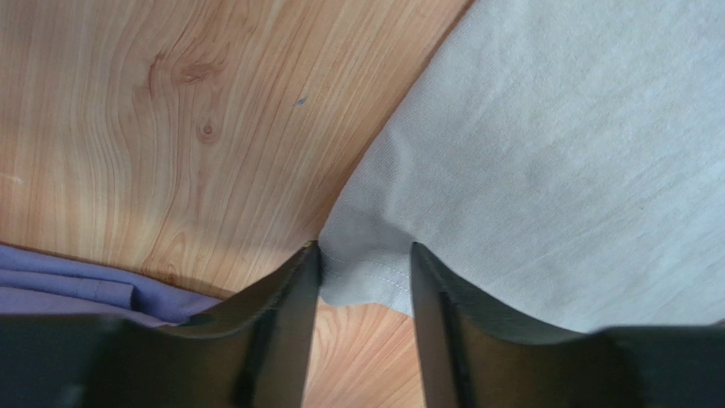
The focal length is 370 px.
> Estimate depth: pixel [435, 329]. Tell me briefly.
About 0.101m.
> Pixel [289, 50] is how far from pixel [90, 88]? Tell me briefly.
Just about 0.062m.
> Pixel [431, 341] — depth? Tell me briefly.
0.107m from the camera.
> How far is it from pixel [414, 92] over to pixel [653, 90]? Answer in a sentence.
It comes to 0.082m.
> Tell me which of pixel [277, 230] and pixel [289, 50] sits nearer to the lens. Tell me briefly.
Pixel [289, 50].
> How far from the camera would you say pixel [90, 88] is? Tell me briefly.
Around 0.111m.
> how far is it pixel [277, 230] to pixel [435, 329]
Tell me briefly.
Around 0.077m.
